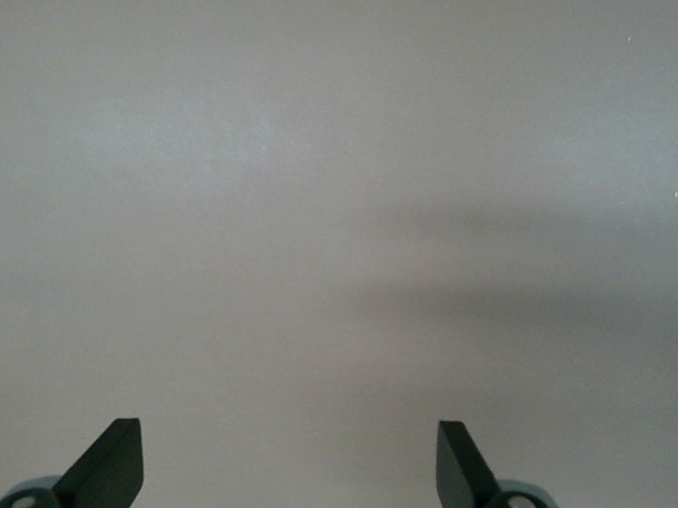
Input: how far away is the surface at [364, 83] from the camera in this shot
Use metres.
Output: Its depth is about 0.566 metres.
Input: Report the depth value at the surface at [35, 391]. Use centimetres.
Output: About 63.2 centimetres.
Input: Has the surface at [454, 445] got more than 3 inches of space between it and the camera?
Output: yes
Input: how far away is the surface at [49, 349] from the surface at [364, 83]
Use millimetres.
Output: It comes to 510 millimetres.
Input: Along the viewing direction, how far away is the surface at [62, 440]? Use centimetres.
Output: Looks like 64.1 centimetres.
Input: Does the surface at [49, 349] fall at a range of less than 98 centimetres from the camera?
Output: yes
